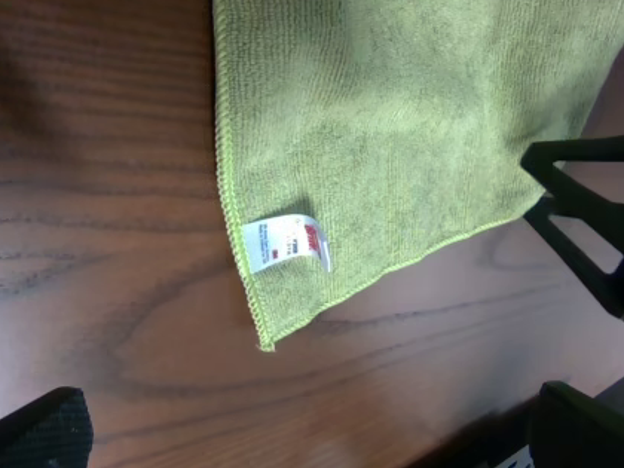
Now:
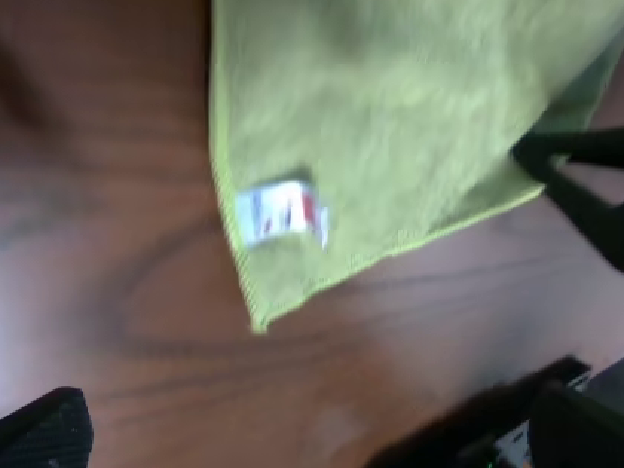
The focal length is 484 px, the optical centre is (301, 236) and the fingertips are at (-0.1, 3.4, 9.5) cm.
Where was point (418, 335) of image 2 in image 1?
[410, 368]
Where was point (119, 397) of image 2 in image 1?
[116, 440]
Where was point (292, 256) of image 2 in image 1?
[299, 280]
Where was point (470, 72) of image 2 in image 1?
[459, 102]
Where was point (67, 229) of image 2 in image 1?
[72, 279]
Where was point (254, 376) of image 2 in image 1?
[250, 414]
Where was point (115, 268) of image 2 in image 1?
[116, 314]
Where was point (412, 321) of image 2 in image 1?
[404, 355]
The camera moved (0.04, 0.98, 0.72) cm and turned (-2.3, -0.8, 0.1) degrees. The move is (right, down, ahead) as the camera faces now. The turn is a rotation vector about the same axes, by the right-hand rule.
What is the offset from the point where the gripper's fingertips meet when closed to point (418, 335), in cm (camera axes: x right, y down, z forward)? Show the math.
In image 1: (410, 368)
Lens distortion: small
Without the rotation = (410, 368) rotated by (2.3, 0.8, -0.1) degrees = (416, 348)
Shift in y = 348 - 335 = 13 px
Pixels from centre = 348 - 236 = 112 px
Depth = (focal length * move down - pixels from centre * move ahead) / shift = (484 * 0.98 - 112 * 0.72) / 13 = (474.32 - 80.64) / 13 = 393.68 / 13 = 30.3 cm
Right of the camera = (x - centre x) * depth / focal length = (418 - 301) * 30.3 / 484 = 7.3 cm
Down from the camera = (y - centre y) * depth / focal length = (335 - 236) * 30.3 / 484 = 6.2 cm
From the fingertips = (right, down, depth) - fingertips = (7.3, 6.2, 30.3) - (-0.1, 3.4, 9.5) = (7.4, 2.8, 20.8) cm
Between the fingers? no
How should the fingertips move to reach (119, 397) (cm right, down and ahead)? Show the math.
In image 1: (116, 440)
Lens distortion: small
Without the rotation = (116, 440) rotated by (2.3, 0.8, -0.1) degrees = (127, 417)
Shift in y = 417 - 397 = 20 px
Pixels from centre = 417 - 236 = 181 px
Depth = (focal length * move down - pixels from centre * move ahead) / shift = (484 * 0.98 - 181 * 0.72) / 20 = (474.32 - 130.32) / 20 = 344 / 20 = 17.2 cm
Right of the camera = (x - centre x) * depth / focal length = (119 - 301) * 17.2 / 484 = -6.5 cm
Down from the camera = (y - centre y) * depth / focal length = (397 - 236) * 17.2 / 484 = 5.7 cm
From the fingertips = (right, down, depth) - fingertips = (-6.5, 5.7, 17.2) - (-0.1, 3.4, 9.5) = (-6.4, 2.3, 7.7) cm
Between the fingers? no
